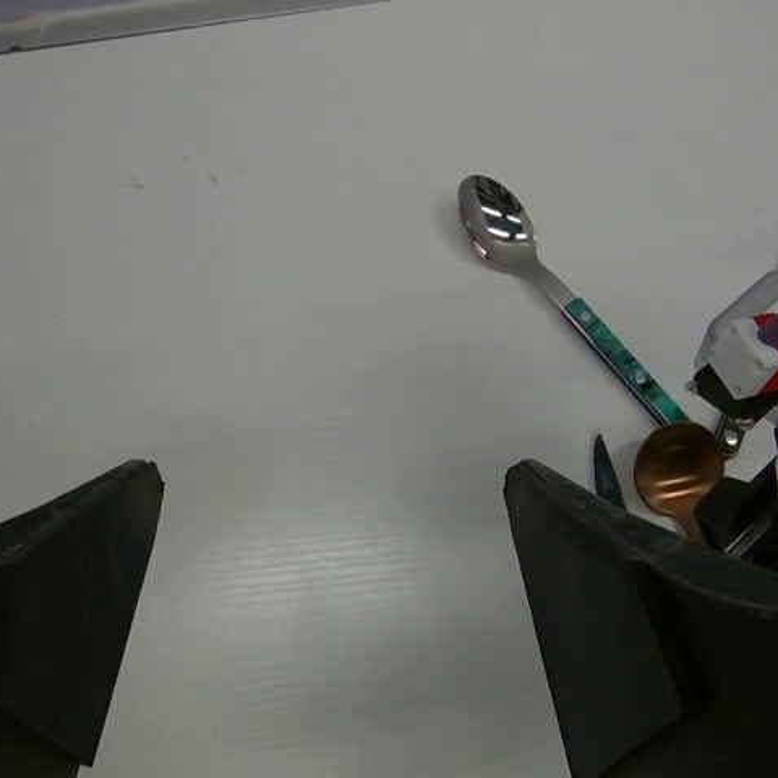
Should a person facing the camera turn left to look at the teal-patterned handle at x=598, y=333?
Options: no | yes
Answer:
yes
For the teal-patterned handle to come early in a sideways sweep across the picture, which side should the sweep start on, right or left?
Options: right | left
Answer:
right
